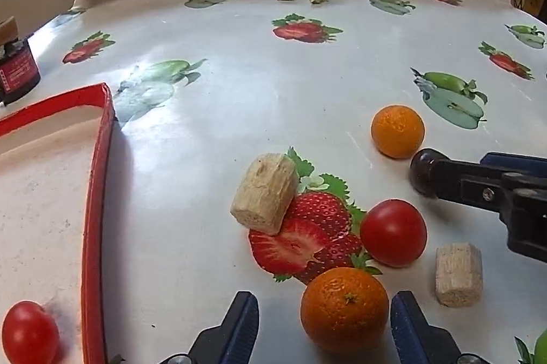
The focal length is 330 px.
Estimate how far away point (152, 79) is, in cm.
25.0
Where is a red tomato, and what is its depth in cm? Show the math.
Location: (392, 228)
Edges: (370, 209), (418, 256)
Apparent span = √((418 − 370)² + (256 − 209)²) = 67 px
True span ≈ 3.2 cm
Depth = focal length × true span / apparent span = 330 × 3.2 / 67 = 15.8 cm
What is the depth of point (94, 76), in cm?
25.3
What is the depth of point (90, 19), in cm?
35.7
